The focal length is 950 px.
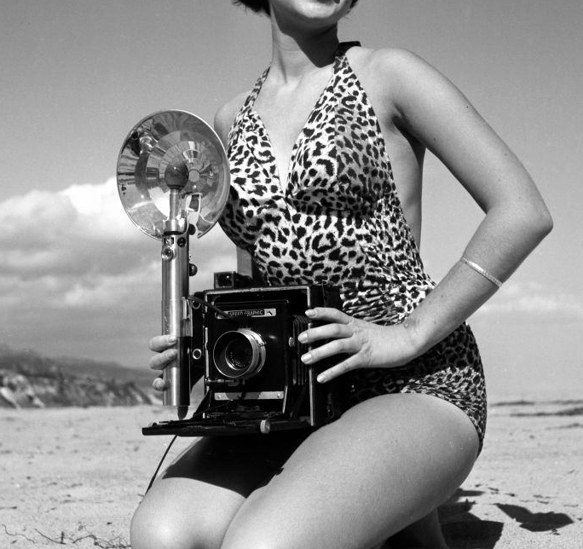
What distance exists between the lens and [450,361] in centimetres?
270

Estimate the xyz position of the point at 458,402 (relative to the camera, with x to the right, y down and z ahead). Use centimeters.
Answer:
(47, 36, 266)

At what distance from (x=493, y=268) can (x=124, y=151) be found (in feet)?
3.70

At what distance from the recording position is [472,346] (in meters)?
2.76

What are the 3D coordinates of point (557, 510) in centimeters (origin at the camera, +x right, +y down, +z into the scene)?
(108, 95, 385)

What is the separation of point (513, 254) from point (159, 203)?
1021mm

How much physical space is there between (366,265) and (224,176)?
472 millimetres

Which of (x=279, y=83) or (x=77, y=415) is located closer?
(x=279, y=83)

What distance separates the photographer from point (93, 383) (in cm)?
1084

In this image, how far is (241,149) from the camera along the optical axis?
290cm

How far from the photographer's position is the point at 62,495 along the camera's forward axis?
14.3 feet

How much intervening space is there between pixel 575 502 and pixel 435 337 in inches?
74.6

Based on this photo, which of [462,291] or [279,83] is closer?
[462,291]

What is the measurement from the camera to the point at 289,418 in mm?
2432

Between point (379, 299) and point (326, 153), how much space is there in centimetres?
43

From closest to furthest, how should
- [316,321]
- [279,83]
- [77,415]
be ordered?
[316,321] → [279,83] → [77,415]

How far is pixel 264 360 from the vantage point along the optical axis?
2456mm

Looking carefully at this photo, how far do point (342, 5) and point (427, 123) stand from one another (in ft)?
1.65

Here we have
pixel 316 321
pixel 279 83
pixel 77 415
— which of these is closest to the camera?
pixel 316 321

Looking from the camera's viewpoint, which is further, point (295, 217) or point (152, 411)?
point (152, 411)

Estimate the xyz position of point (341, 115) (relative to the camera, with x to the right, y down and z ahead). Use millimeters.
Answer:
(144, -458, 2732)

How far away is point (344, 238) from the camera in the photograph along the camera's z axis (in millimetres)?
2688

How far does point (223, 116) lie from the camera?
332 cm
